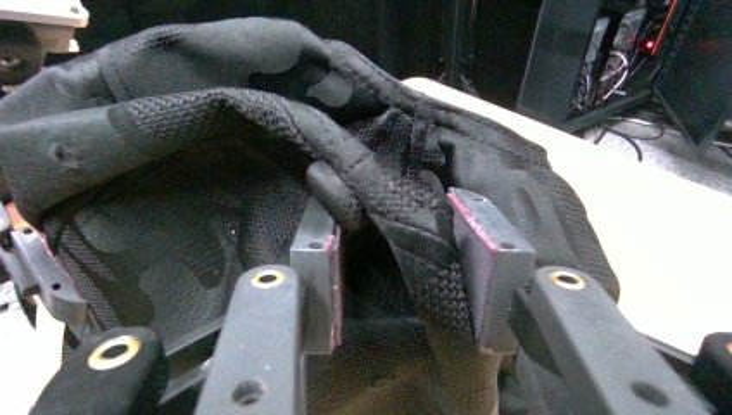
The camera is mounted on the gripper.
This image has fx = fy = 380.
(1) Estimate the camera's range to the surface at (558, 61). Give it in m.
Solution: 1.185m
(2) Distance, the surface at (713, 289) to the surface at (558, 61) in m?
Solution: 1.086m
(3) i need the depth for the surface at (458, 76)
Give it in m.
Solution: 1.275m
